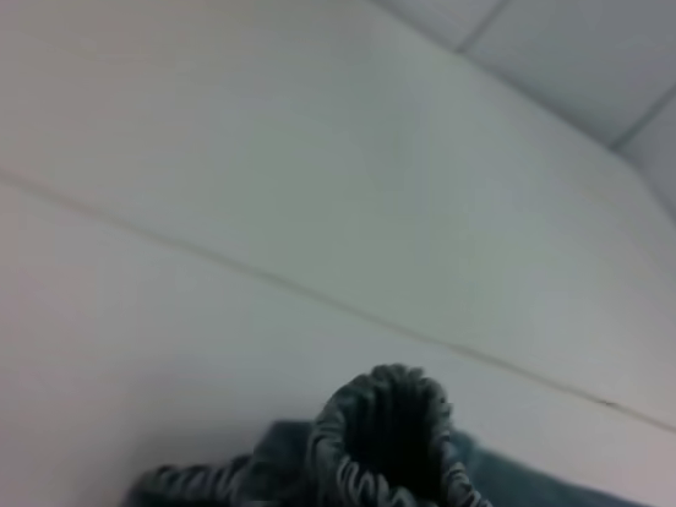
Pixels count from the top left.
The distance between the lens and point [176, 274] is 0.347 m.
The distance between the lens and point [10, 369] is 0.261 m.
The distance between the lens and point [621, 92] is 1.069 m.
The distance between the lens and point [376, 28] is 0.854 m.
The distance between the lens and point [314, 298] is 0.404 m.
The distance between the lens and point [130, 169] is 0.382 m.
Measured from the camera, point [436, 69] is 0.886 m away.
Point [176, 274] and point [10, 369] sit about 0.100 m from each other.
